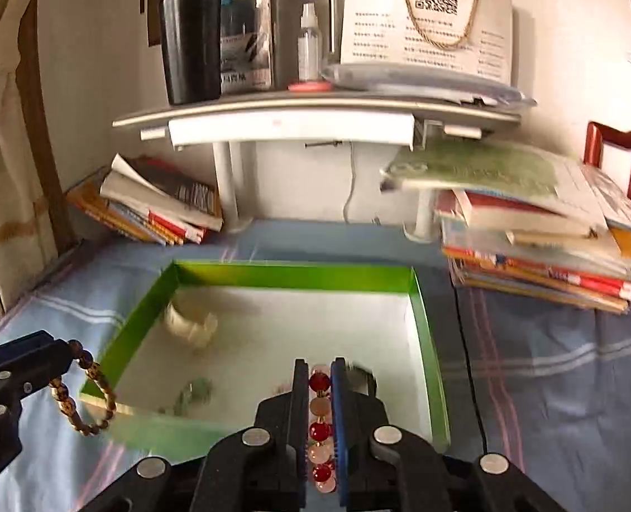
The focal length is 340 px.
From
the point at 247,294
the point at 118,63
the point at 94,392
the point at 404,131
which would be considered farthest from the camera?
the point at 118,63

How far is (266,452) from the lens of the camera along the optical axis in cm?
6.9

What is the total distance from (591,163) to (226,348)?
2.242 feet

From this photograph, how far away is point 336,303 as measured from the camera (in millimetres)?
372

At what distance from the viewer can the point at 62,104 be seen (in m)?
0.471

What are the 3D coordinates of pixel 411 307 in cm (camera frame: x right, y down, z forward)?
(10.0, 5.3, 34.6)

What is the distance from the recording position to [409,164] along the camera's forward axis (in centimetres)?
37.8

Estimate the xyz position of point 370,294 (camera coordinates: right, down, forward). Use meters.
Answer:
(0.059, 0.041, 0.366)

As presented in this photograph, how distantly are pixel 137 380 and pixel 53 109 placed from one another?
0.528m

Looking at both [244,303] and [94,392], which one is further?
[244,303]

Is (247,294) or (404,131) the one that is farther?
(247,294)

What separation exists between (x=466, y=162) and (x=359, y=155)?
0.247 m

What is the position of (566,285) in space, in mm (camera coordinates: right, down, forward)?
(338, 33, 373)

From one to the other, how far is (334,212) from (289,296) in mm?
311

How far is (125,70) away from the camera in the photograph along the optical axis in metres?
0.550

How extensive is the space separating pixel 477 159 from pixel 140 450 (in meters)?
0.477

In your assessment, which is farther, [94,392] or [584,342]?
[584,342]

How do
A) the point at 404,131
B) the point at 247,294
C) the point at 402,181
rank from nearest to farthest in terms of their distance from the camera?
the point at 404,131 → the point at 402,181 → the point at 247,294

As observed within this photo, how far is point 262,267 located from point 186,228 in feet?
0.799

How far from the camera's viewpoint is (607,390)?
0.827 ft

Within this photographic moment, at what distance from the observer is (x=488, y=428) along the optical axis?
0.813 feet

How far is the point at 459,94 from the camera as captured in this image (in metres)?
0.287

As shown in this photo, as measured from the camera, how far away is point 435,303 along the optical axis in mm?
400
